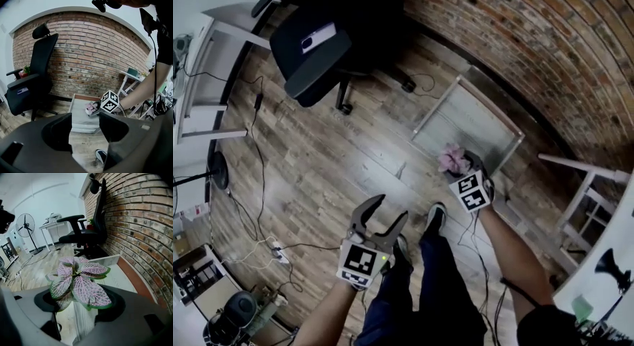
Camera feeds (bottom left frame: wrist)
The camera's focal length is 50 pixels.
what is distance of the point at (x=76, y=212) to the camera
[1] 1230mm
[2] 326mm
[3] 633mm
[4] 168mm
[1] 1230mm
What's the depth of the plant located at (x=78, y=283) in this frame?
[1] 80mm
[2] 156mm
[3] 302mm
[1] 80mm
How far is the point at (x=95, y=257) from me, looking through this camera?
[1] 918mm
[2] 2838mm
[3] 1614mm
[1] 918mm
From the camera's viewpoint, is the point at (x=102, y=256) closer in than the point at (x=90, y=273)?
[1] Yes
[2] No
[2] No
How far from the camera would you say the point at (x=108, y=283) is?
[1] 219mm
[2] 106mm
[1] 219mm
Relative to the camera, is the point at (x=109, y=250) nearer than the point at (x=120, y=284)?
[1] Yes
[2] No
[2] No
